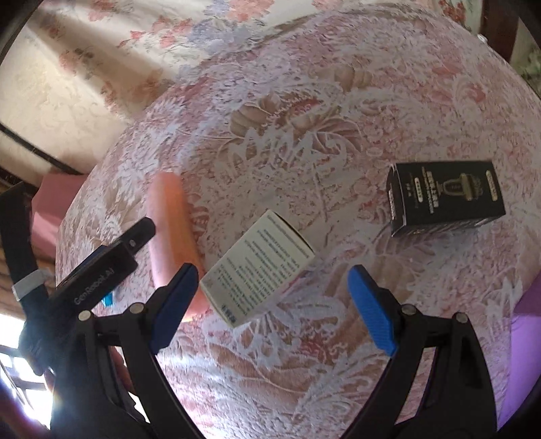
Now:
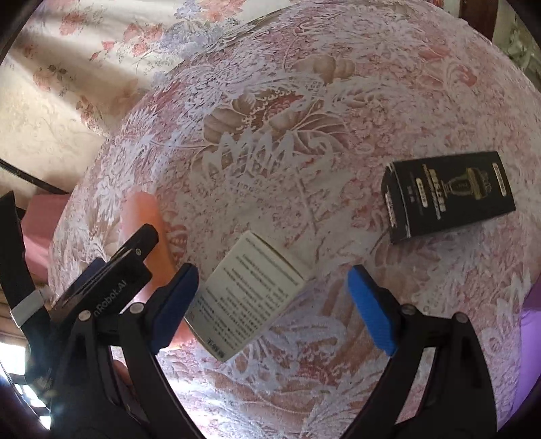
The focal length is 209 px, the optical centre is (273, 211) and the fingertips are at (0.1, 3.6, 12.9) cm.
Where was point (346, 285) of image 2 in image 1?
[348, 278]
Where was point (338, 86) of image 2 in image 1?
[356, 94]
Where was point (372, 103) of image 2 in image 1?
[384, 112]
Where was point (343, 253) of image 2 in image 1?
[349, 240]
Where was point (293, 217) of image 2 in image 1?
[307, 206]
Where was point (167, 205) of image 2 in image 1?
[191, 189]
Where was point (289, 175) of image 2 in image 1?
[307, 170]
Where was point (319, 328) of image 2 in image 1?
[322, 307]
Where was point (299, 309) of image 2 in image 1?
[306, 287]
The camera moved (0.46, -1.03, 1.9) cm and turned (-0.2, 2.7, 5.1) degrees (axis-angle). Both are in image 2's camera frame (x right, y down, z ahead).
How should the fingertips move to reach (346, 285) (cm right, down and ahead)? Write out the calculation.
In image 1: (348, 278)
Lens distortion: too large to triangulate
Depth ≈ 11.5 cm
Right of the camera ≈ 4.4 cm
Down from the camera ≈ 4.5 cm
Offset = (right, down, depth) − fingertips = (4.4, 4.5, 11.5) − (0.1, 3.6, 12.9) = (4.3, 0.9, -1.4) cm
Between the fingers? maybe
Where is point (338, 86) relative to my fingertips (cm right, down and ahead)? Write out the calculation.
In image 1: (356, 94)
Lens distortion: too large to triangulate
Depth ≈ 15.5 cm
Right of the camera ≈ 5.8 cm
Down from the camera ≈ -11.1 cm
Offset = (right, down, depth) − fingertips = (5.8, -11.1, 15.5) − (0.1, 3.6, 12.9) = (5.7, -14.7, 2.6) cm
Between the fingers? no
